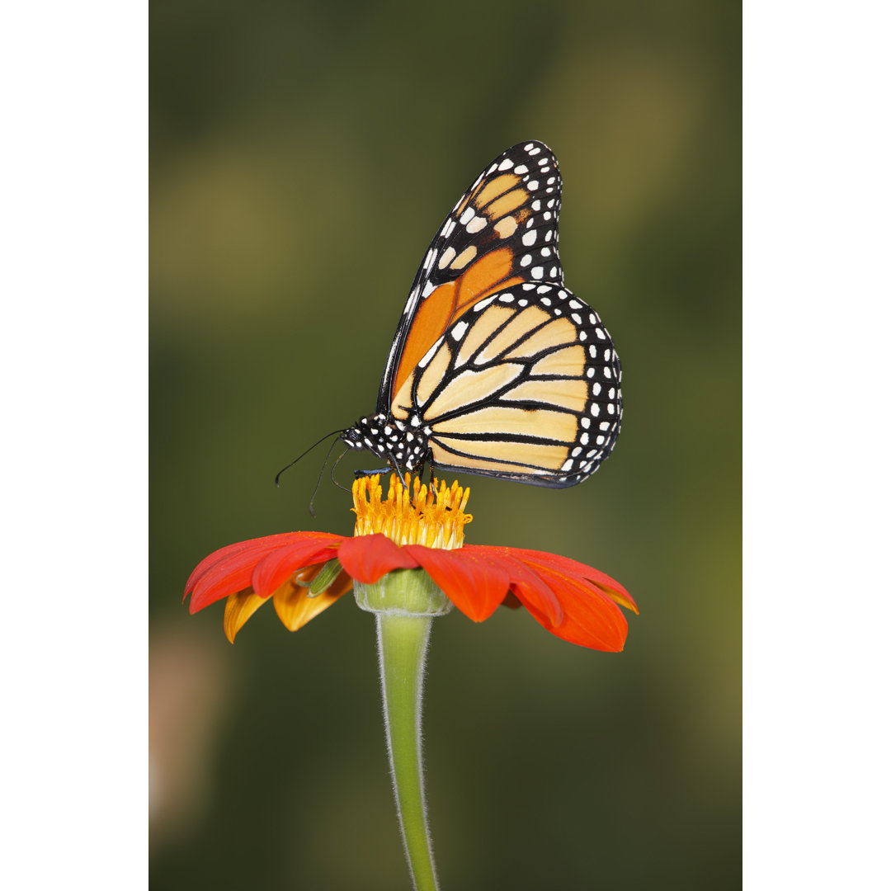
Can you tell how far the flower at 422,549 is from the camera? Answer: About 18.1 cm
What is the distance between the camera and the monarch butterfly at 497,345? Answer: About 22.9 cm
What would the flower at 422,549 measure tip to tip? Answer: About 6.1 cm
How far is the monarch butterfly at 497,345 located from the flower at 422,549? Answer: About 6.0 cm
